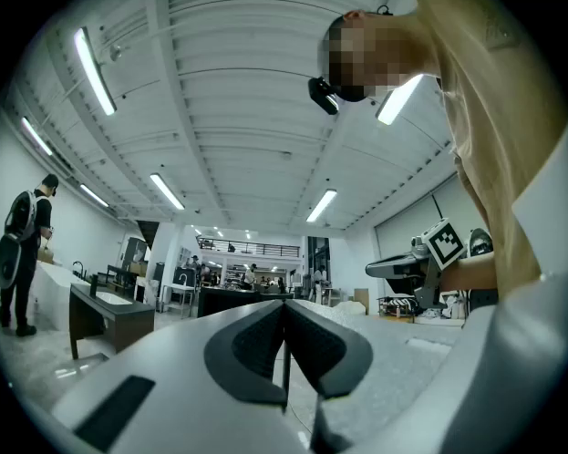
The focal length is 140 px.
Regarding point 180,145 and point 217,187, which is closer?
point 180,145

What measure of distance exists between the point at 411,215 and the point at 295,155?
9.059ft

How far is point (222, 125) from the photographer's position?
56.89 inches

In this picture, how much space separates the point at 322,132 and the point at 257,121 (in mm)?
822

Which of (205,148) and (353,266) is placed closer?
(205,148)

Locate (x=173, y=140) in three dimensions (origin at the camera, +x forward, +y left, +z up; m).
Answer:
(1.523, 1.625, 1.282)

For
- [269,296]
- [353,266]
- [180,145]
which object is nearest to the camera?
[269,296]

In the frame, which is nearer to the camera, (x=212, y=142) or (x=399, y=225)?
(x=212, y=142)

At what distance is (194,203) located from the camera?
3070 millimetres

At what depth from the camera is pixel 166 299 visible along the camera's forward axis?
2.574 meters

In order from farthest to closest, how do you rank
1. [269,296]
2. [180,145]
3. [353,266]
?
[353,266]
[180,145]
[269,296]

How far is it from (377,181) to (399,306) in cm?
229.6

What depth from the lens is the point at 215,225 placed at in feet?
13.130

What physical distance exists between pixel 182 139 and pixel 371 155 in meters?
2.644

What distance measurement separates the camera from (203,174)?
1985mm

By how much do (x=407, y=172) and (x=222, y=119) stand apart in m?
3.102

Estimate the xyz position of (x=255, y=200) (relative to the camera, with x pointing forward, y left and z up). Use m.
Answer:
(2.988, 0.626, 0.599)

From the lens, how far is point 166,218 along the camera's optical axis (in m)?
3.458

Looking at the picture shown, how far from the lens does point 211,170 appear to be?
214.0cm

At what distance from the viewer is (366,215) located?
3.408m

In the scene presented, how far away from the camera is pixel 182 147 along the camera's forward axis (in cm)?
164.8

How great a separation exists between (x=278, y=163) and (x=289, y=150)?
0.967ft

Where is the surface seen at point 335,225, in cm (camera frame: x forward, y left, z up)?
(405.2, -158.8, 4.5)
